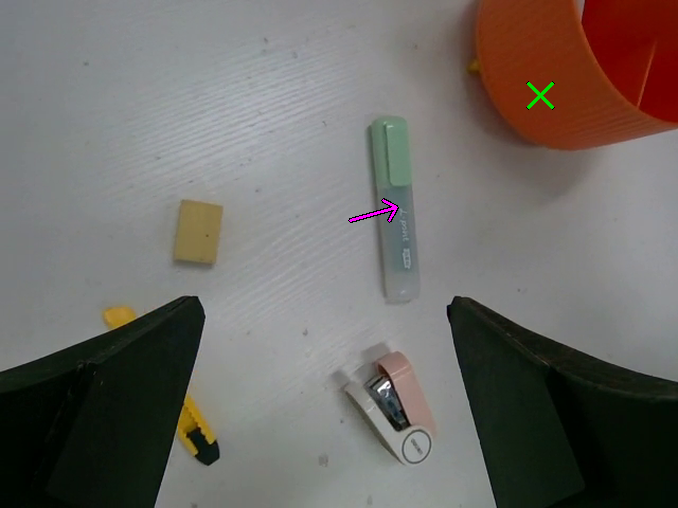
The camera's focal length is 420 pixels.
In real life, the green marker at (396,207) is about 5 in long.
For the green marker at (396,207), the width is 1 in.
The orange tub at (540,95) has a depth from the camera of 10 in.
